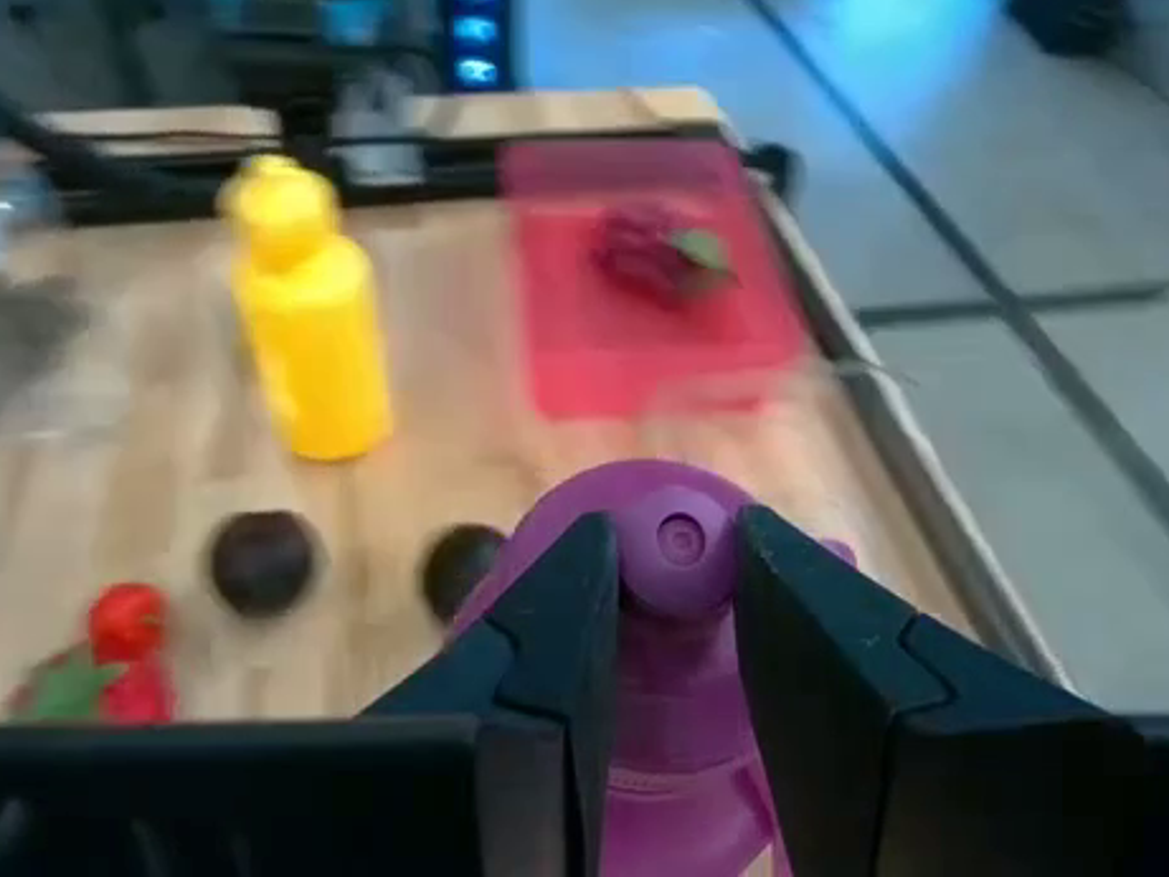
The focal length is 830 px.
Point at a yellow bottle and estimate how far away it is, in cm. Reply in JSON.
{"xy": [303, 277], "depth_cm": 42.9}
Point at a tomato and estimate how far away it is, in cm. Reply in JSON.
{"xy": [128, 609], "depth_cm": 41.7}
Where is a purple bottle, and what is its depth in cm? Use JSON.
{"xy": [693, 827], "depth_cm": 12.5}
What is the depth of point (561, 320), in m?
0.635
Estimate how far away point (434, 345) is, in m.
0.605
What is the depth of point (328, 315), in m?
0.441
